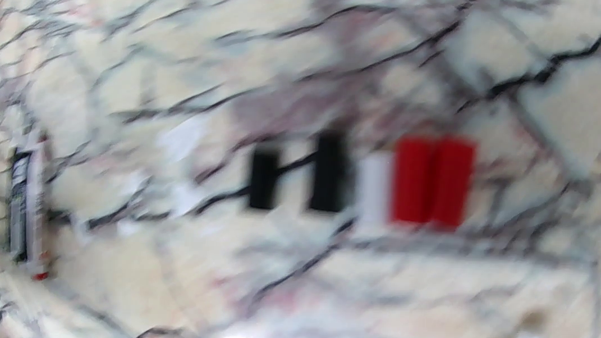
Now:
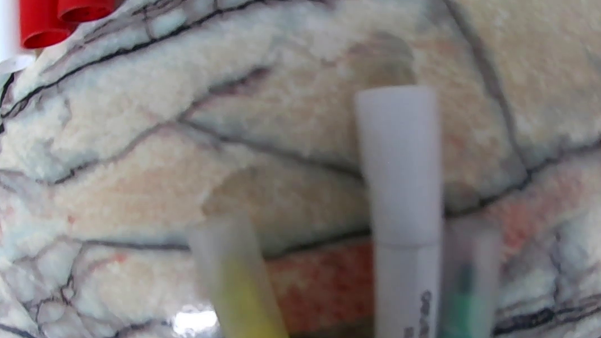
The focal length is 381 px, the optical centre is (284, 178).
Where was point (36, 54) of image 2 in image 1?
[386, 220]
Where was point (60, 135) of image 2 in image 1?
[389, 278]
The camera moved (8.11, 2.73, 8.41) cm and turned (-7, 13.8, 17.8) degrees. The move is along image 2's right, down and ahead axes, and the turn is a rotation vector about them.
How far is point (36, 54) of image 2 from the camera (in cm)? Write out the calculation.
Same point in image 1: (386, 220)
Lens distortion: too large to triangulate
Depth by eye ≈ 9.1 cm
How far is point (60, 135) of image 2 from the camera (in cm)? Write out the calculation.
Same point in image 1: (389, 278)
Lens distortion: too large to triangulate
Depth by eye ≈ 9.5 cm
